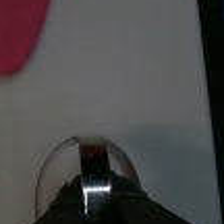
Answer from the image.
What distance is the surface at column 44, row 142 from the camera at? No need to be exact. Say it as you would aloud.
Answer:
Two hundred twenty-five millimetres
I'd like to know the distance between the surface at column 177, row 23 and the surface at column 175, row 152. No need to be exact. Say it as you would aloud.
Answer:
Seventy millimetres
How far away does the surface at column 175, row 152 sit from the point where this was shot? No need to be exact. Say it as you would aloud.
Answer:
Two hundred thirty-five millimetres
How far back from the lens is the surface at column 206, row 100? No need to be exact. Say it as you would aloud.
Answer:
Two hundred forty-five millimetres
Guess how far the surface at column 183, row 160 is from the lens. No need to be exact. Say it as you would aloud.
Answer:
Two hundred thirty-six millimetres
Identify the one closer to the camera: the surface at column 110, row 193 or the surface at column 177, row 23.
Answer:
The surface at column 110, row 193
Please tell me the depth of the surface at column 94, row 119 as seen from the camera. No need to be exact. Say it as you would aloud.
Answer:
Two hundred thirty-one millimetres
